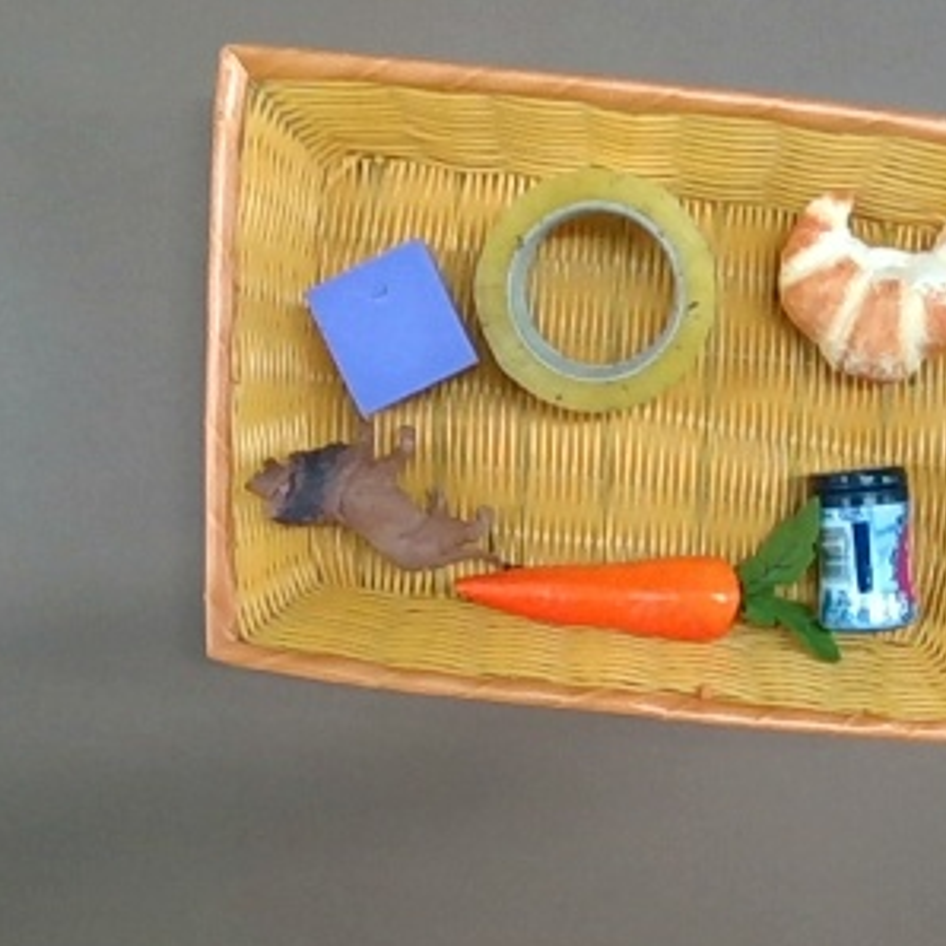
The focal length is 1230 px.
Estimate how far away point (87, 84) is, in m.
0.611
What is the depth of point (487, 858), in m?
0.646
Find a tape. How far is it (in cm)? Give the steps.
Pixel: (693, 299)
Edges: (493, 359), (694, 226)
Size in the image = sqrt((694 - 493)^2 + (359 - 226)^2) = 241 px
Physical size ≈ 11.4 cm
Distance from the camera = focal length * physical size / size in the image = 1230 * 11.4 / 241 = 58.2 cm
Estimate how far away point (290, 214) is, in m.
0.577
